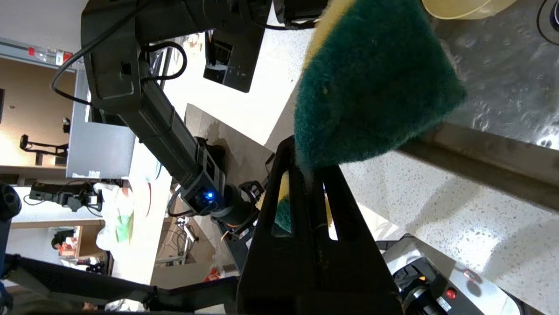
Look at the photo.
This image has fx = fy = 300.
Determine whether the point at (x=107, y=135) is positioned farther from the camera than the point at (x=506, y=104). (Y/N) Y
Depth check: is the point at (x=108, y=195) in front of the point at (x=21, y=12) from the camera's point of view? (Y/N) N
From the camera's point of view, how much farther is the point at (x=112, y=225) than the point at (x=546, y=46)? 3.4 feet
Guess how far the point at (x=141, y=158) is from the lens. 5.2 feet
